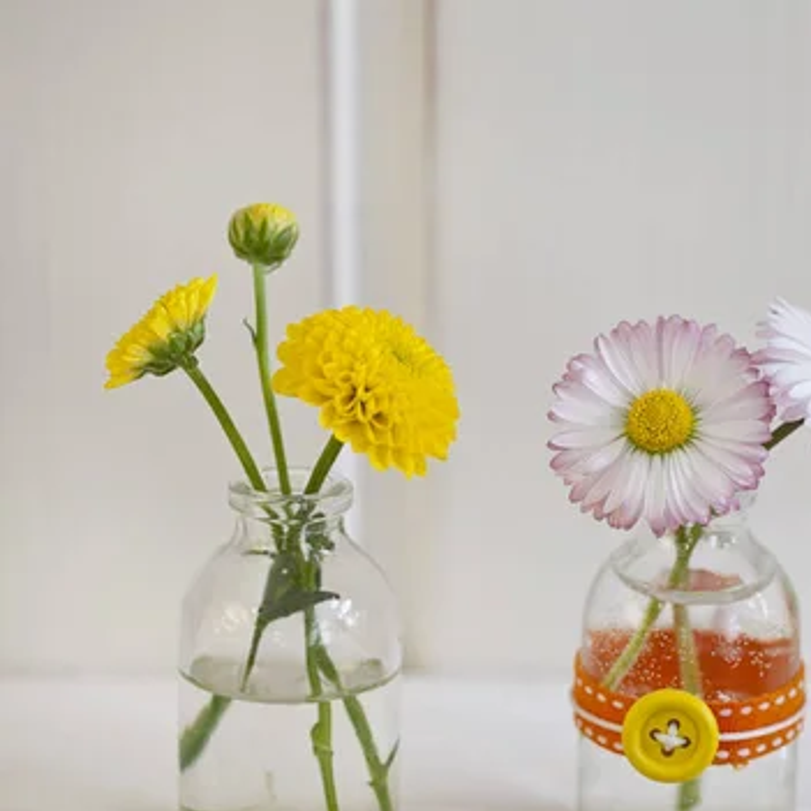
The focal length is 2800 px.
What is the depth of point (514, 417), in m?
0.580
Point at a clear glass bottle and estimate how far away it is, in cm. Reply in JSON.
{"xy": [289, 694], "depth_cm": 49.5}
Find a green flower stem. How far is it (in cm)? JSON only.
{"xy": [322, 728], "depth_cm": 49.4}
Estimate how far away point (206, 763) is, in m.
0.498
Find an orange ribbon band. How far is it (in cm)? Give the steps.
Location: (731, 717)
Opposite edges: (574, 710), (802, 724)
Apparent span = √((802 − 574)² + (724 − 710)²) = 228 px
True span ≈ 4.1 cm
Depth = focal length × true span / apparent span = 2800 × 4.1 / 228 = 50.4 cm
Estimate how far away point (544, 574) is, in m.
0.590
